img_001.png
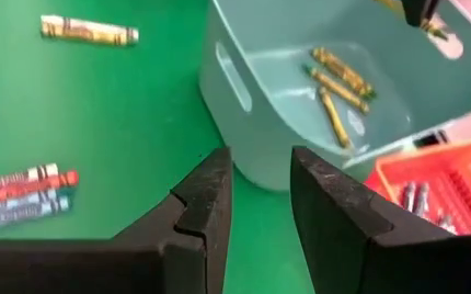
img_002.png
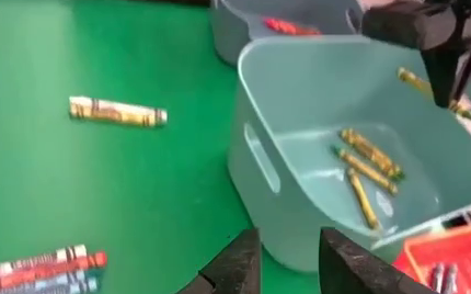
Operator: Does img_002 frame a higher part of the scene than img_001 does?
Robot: Yes.
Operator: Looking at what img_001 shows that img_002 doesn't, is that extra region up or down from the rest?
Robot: Down.
